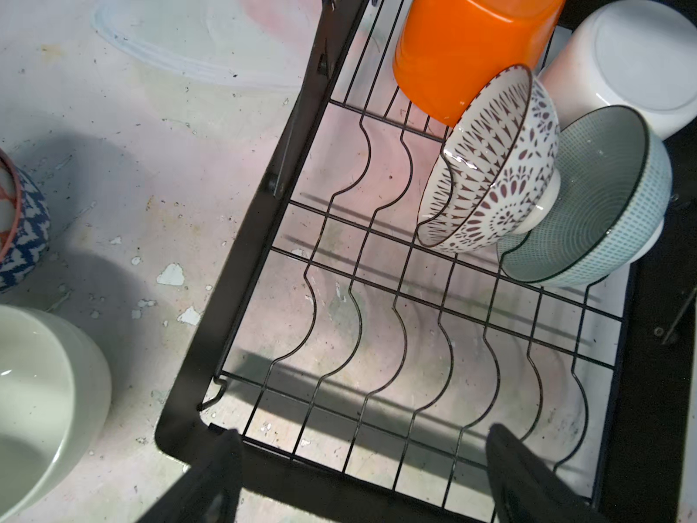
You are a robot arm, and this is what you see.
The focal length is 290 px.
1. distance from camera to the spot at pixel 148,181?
That's 10.4in.
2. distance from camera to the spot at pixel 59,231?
That's 10.0in.
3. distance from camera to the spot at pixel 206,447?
That's 7.1in.
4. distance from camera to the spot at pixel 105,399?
That's 7.8in.
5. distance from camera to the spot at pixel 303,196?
That's 10.2in.
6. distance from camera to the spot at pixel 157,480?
That's 8.5in.
